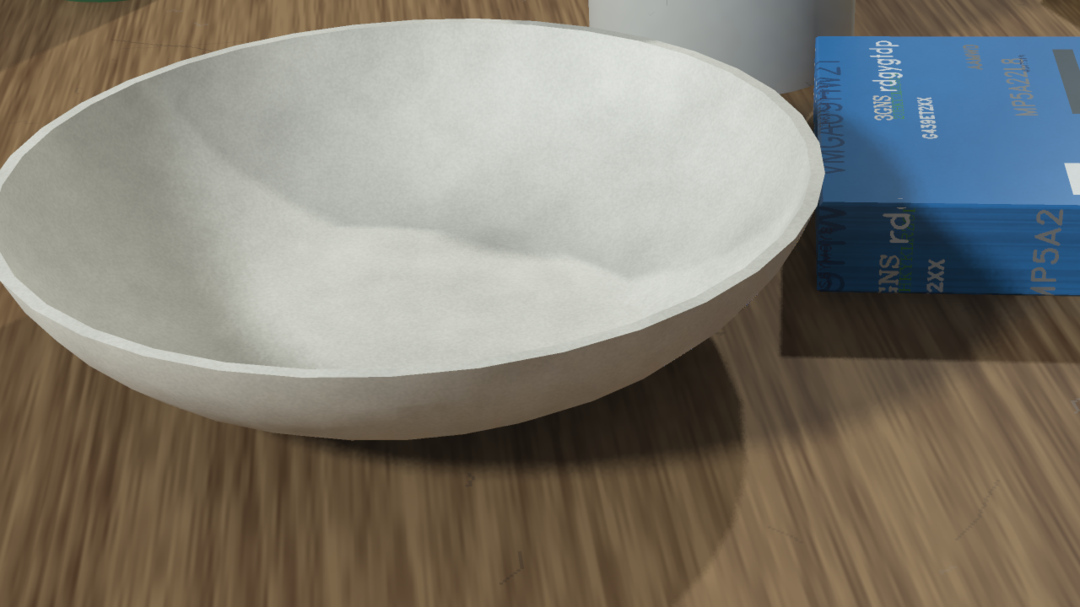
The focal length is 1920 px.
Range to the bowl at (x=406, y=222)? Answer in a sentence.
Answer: The bowl at (x=406, y=222) sits about 19.0 in away.
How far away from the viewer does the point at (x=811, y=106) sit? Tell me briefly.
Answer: Around 21.6 in.
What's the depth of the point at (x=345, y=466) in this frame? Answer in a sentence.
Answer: It's roughly 15.5 in from the lens.
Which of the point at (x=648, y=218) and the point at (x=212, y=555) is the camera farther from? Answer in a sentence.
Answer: My answer is the point at (x=648, y=218).
